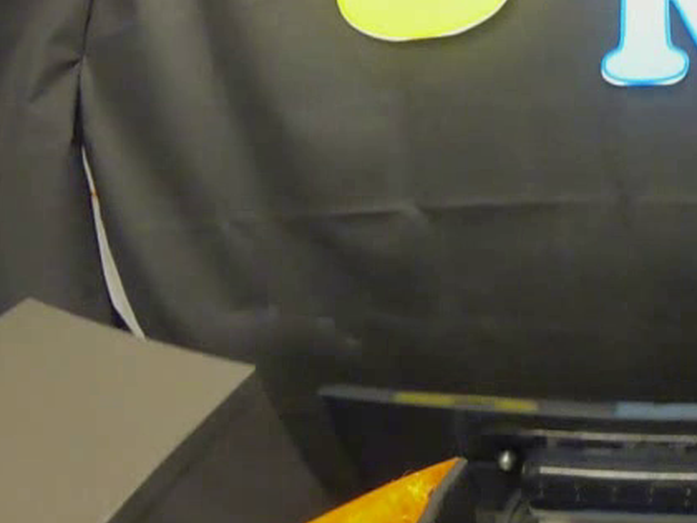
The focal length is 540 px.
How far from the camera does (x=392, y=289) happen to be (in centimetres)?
84.0

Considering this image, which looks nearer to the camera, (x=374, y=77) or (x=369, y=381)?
(x=374, y=77)

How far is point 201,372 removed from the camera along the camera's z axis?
0.342 m

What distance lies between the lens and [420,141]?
756 mm

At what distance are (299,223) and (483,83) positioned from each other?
370mm

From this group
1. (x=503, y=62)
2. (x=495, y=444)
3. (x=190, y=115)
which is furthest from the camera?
(x=190, y=115)

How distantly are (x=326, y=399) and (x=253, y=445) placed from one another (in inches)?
3.22

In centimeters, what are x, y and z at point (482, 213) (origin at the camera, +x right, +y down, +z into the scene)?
(18.5, -7.7, 74.2)

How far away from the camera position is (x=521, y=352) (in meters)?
0.772

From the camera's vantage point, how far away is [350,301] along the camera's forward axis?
0.873 meters

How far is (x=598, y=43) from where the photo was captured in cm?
59.2

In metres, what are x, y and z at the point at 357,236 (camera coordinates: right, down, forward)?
(0.013, -0.042, 0.839)

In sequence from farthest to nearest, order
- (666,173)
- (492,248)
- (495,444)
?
(492,248), (666,173), (495,444)

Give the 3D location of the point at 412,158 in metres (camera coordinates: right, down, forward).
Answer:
(0.086, -0.167, 0.769)

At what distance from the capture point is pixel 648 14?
21.22 inches

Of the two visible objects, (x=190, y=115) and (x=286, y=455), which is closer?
(x=286, y=455)

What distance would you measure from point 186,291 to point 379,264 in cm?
37.2

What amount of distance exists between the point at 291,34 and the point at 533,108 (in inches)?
15.77

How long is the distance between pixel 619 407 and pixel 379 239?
2.053ft

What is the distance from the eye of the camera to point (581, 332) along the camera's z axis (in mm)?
716

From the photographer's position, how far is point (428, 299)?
0.819m

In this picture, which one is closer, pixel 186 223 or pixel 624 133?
pixel 624 133

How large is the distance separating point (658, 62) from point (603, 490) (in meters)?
0.596
